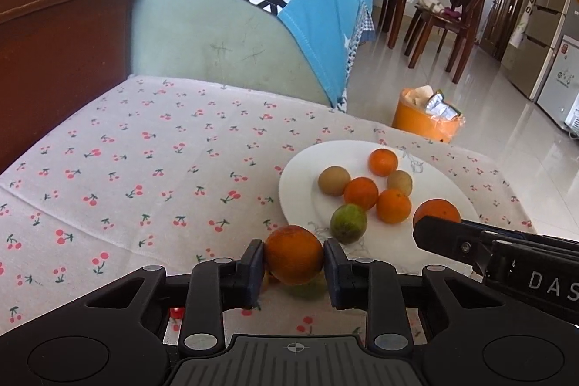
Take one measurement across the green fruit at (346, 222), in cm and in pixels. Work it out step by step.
Actual size ≈ 2.9 cm
Edges: (332, 215), (365, 231)
Apparent size = √((365 − 332)² + (231 − 215)²) = 37 px
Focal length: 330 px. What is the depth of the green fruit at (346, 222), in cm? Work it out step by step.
Depth = focal length × actual size / apparent size = 330 × 2.9 / 37 = 25.9 cm
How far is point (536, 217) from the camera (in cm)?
97.9
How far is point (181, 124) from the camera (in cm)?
35.7
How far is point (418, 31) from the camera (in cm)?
217.4
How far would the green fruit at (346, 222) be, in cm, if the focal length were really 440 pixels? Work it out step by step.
Depth = focal length × actual size / apparent size = 440 × 2.9 / 37 = 34.5 cm
